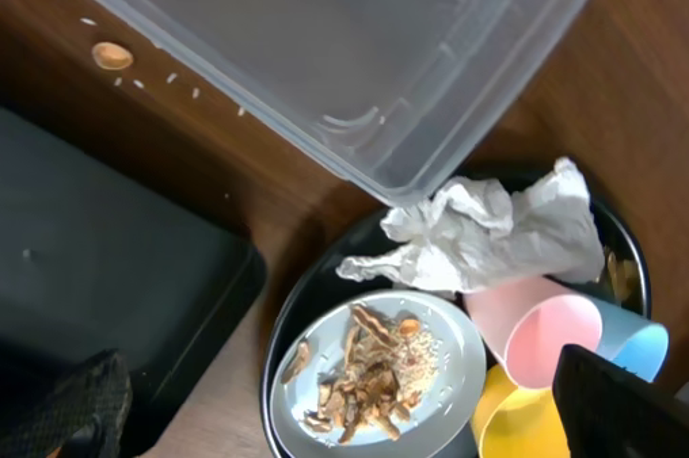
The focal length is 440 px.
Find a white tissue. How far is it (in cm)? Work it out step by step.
Location: (484, 236)
Endpoints: (461, 178), (472, 291)
Span in pixels = sqrt((472 - 461)^2 + (291 - 178)^2) = 114 px
Physical span ≈ 8.3 cm
Distance from the camera = focal length * physical span / span in pixels = 440 * 8.3 / 114 = 32.0 cm
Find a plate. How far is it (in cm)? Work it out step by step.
Location: (442, 412)
Endpoints: (276, 373), (484, 373)
Span in pixels = 484 - 276 = 208 px
Physical span ≈ 17.9 cm
Distance from the camera = focal length * physical span / span in pixels = 440 * 17.9 / 208 = 37.9 cm
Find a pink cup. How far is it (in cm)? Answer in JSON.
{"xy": [563, 323], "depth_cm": 33.2}
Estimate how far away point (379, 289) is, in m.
0.354
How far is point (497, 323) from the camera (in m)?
0.311
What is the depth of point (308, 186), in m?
0.320
